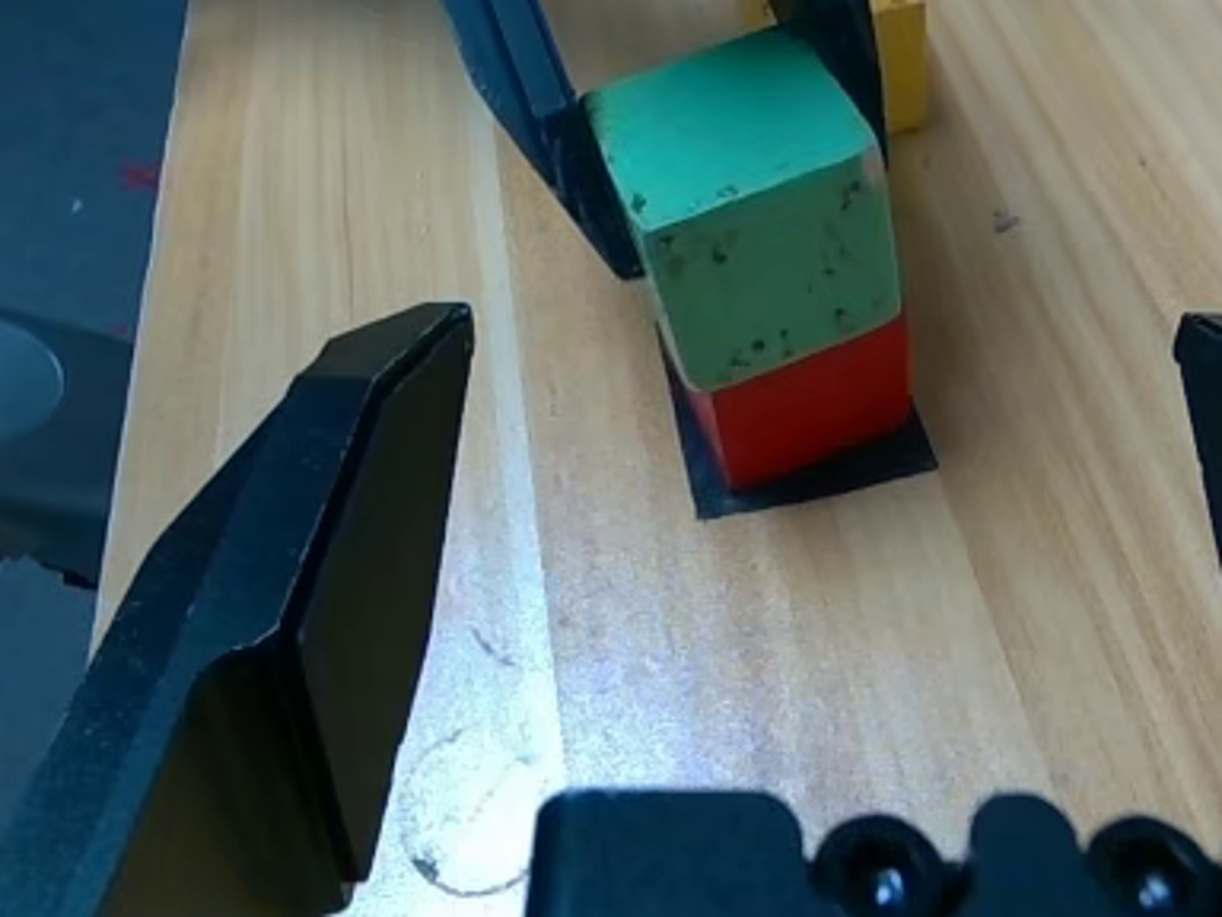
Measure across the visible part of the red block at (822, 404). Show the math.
True size ≈ 4.1 cm
Edges: (713, 445), (910, 372)
Size in the image = √((910 - 713)² + (445 - 372)²) = 210 px
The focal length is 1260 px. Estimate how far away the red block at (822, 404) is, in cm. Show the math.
Distance from the camera = focal length × true size / size in the image = 1260 × 4.1 / 210 = 24.6 cm
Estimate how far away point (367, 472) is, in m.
0.10
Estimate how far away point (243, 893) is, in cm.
8.0
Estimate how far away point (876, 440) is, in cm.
25.8
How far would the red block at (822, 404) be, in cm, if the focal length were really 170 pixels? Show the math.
Distance from the camera = focal length × true size / size in the image = 170 × 4.1 / 210 = 3.3 cm
